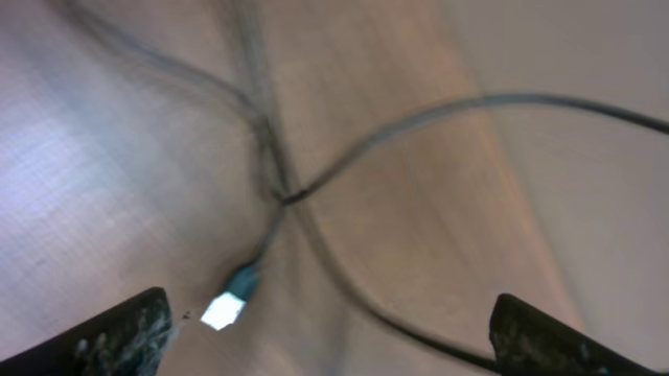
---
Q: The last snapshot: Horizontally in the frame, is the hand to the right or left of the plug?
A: right
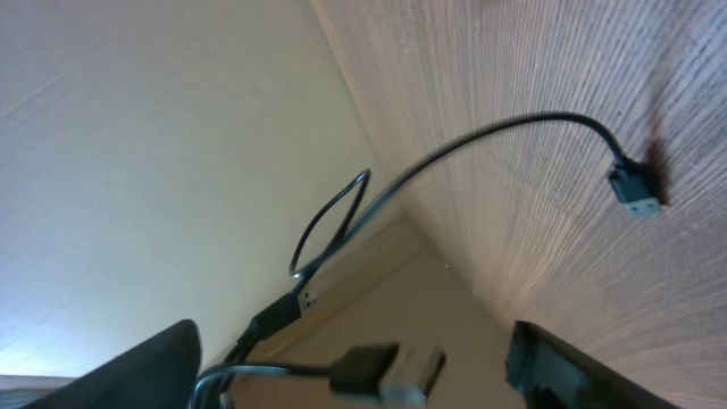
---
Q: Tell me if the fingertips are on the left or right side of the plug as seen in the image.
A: left
